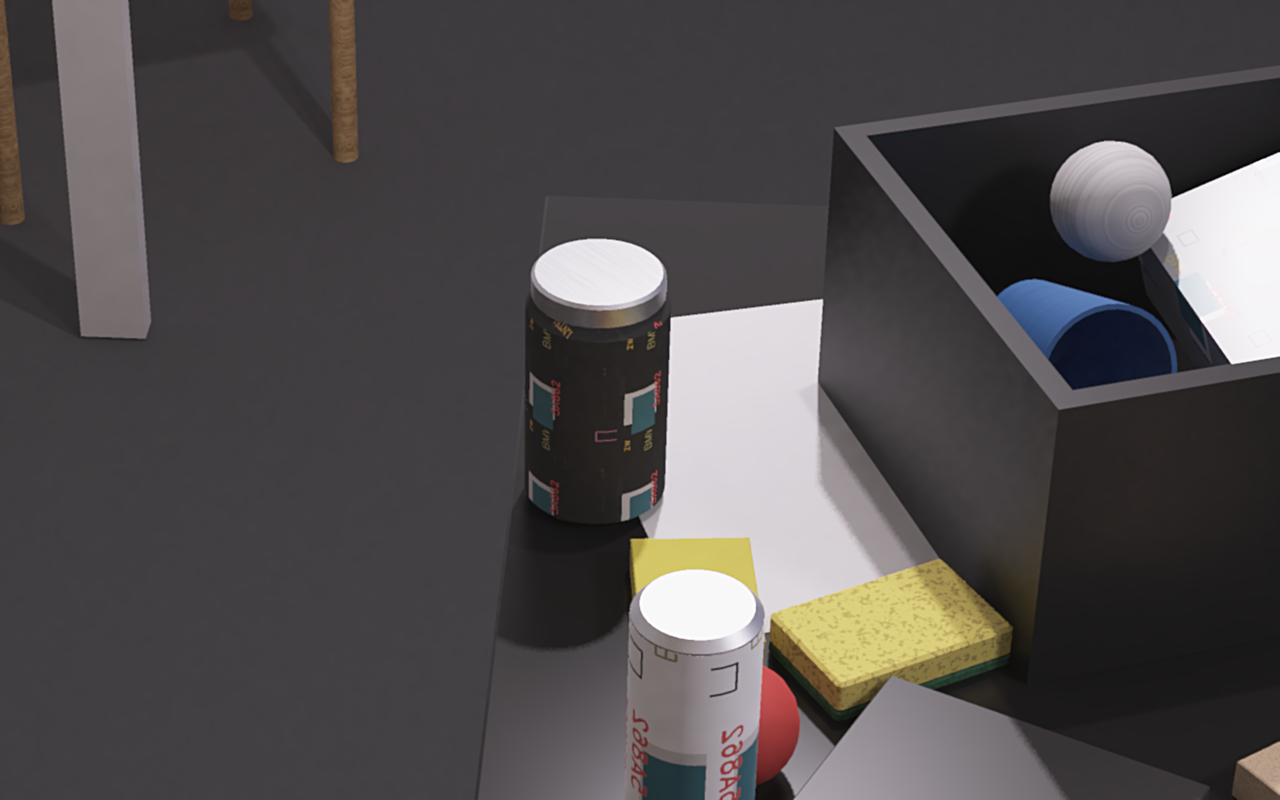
depth from camera for the jar at pixel x=596, y=382
I need it in m.
=> 1.68 metres
distance camera the ball at pixel x=1111, y=201
I need it in m.
=> 1.72 metres
Where along the depth axis is the sponge at pixel x=889, y=637, counting from the camera (m)?
=> 1.62 metres
How far are the ball at pixel x=1111, y=201 and the sponge at pixel x=889, y=637 from each other (m)?
=> 0.28 metres
